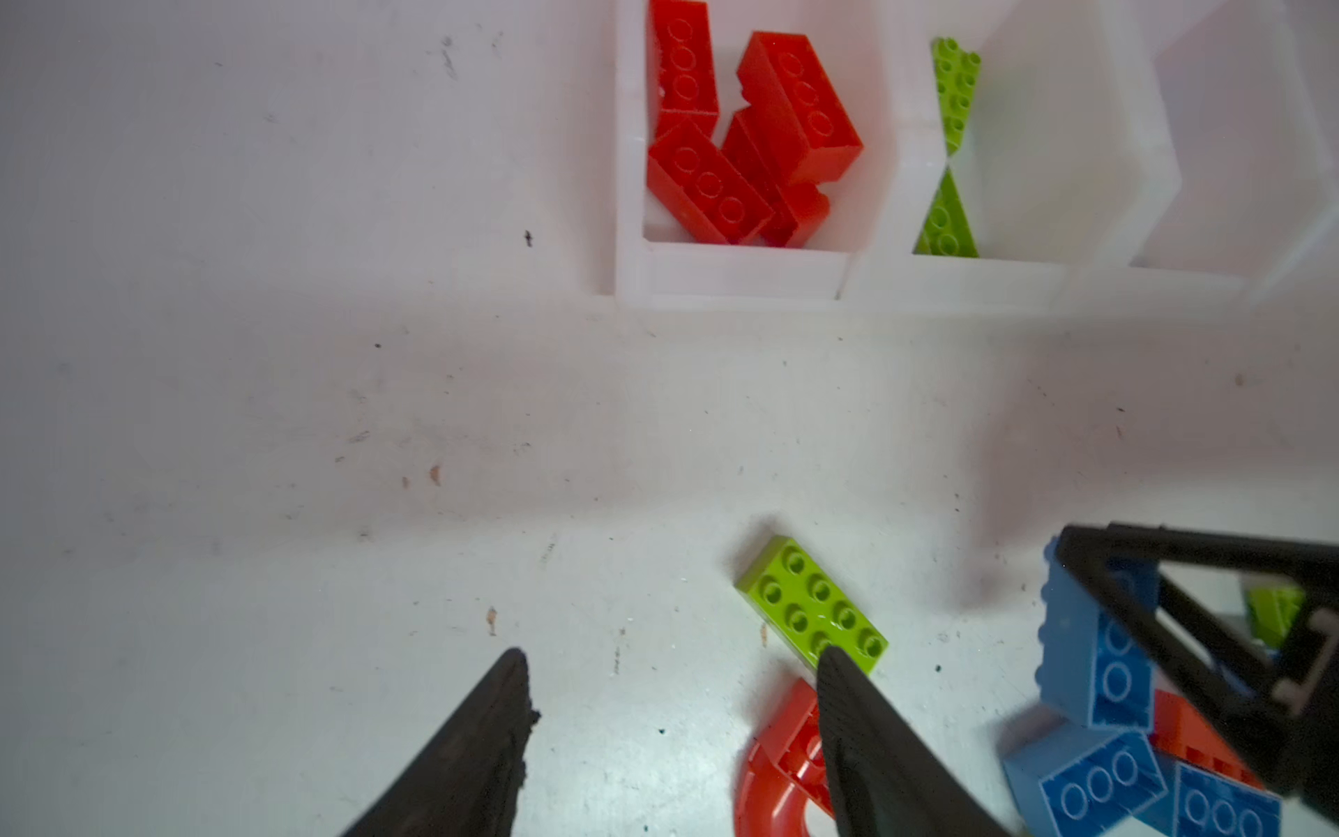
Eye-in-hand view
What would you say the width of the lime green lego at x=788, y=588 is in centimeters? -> Best guess: 3.1 cm.
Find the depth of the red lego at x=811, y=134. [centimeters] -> Around 20.6 cm.
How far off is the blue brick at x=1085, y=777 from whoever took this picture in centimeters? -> I'd say 21.5 cm.
